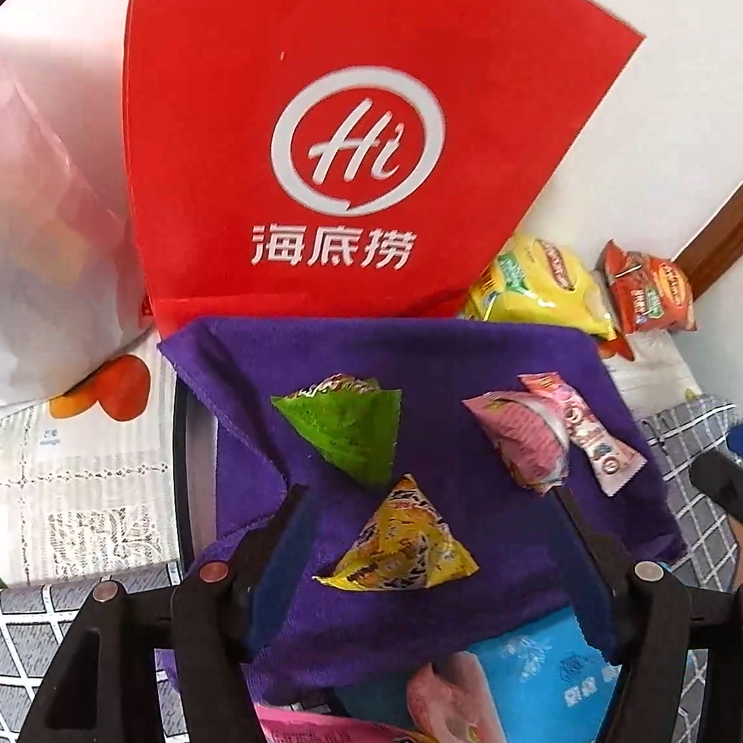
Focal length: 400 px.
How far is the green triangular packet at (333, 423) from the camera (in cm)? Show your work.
Actual span ≈ 5.1 cm
Edge pixels: (328, 463), (340, 374)
Span in pixels = √((340 - 328)² + (463 - 374)²) = 90 px
Distance = focal length × actual span / span in pixels = 400 × 5.1 / 90 = 22.7 cm
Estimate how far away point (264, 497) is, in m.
0.203
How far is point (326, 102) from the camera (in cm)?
13.9
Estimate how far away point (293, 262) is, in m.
0.215
